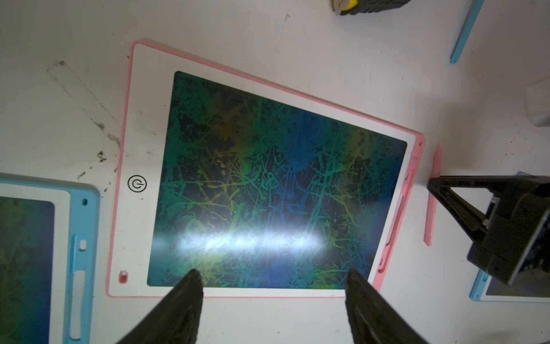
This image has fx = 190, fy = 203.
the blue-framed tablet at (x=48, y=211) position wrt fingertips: Left: 16.3 centimeters, up: 0.1 centimeters, forward: 4.9 centimeters.
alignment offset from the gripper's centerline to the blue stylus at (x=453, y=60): Right: 19.8 centimeters, up: 9.4 centimeters.
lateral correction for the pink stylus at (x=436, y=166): Right.
